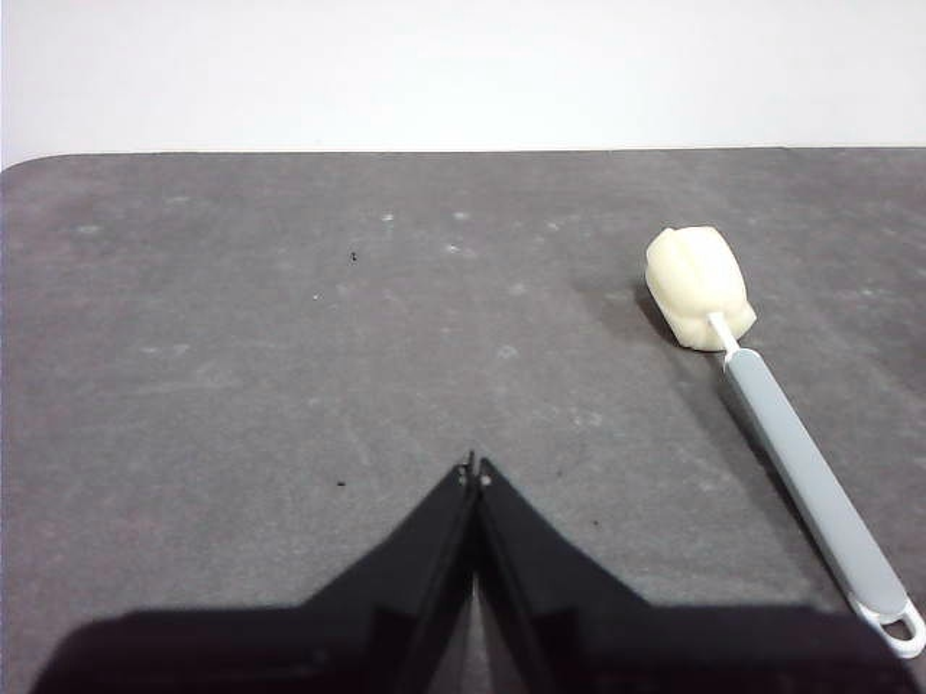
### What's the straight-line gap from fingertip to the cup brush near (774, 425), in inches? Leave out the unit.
9.0

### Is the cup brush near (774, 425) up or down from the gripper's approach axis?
down

